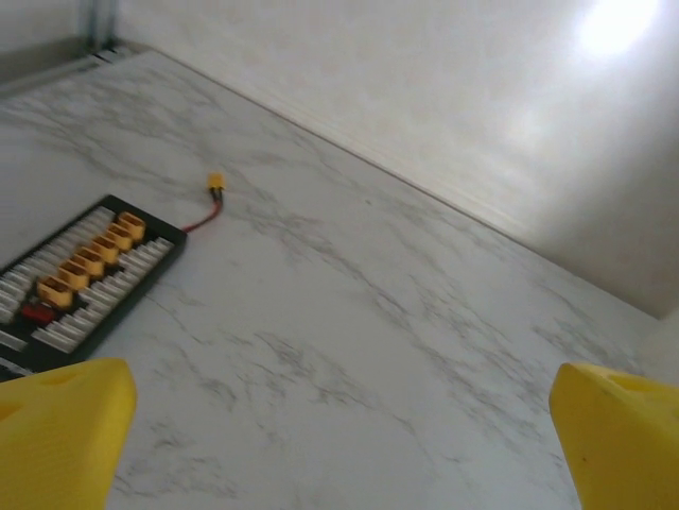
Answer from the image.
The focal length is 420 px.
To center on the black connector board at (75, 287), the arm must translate left.
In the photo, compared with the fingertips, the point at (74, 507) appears lower.
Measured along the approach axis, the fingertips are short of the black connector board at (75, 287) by 5.1 in.
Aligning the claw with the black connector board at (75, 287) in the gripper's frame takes 6.2 in to the left and 2.5 in down.
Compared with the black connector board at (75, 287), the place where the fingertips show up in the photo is lower.
